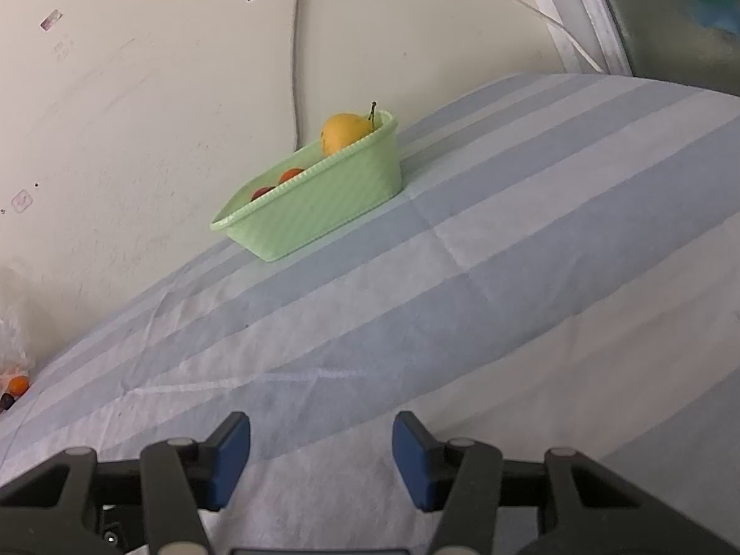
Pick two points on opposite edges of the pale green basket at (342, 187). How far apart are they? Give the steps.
Physical span ~ 14.8 cm
Edge pixels: (230, 237), (396, 145)
Span in pixels = sqrt((396 - 230)**2 + (237 - 145)**2) = 190 px
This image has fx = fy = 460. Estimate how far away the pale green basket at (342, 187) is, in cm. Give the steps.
Depth = focal length * physical span / span in pixels = 460 * 14.8 / 190 = 35.8 cm
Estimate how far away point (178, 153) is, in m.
0.542
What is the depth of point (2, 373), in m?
0.575
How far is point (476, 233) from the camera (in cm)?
24.0
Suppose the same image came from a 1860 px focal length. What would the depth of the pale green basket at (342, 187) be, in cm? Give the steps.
Depth = focal length * physical span / span in pixels = 1860 * 14.8 / 190 = 144.9 cm
